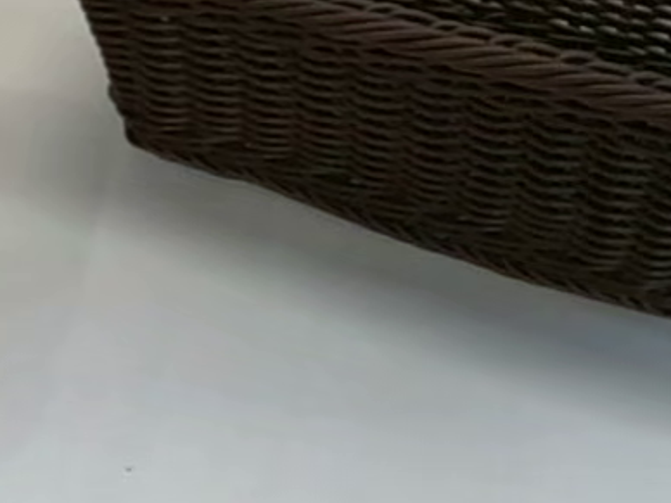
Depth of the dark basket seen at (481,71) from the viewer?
The dark basket seen at (481,71) sits about 35 centimeters away.

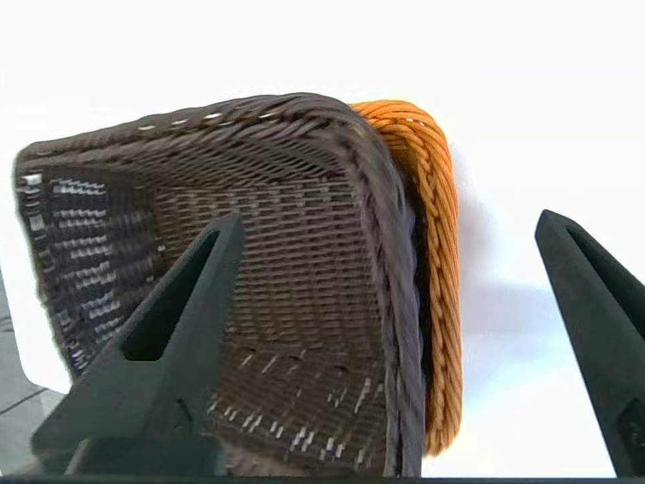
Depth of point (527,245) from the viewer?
Point (527,245) sits about 28 centimeters away.

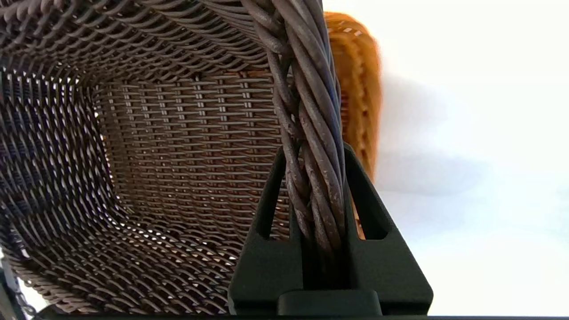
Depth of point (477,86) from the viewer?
Point (477,86) sits about 25 centimeters away.

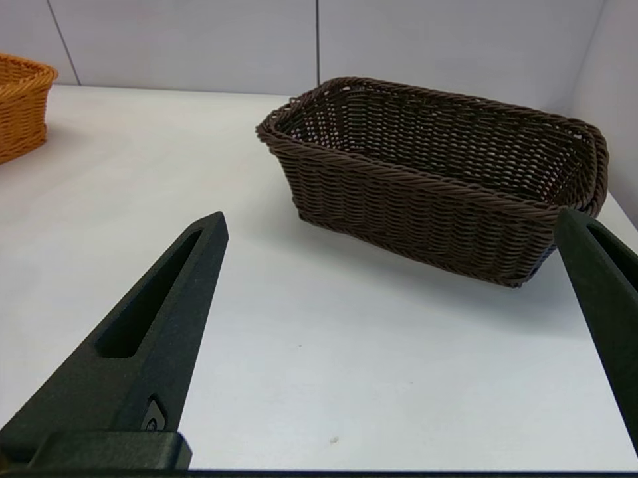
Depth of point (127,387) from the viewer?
Point (127,387) sits about 7 centimeters away.

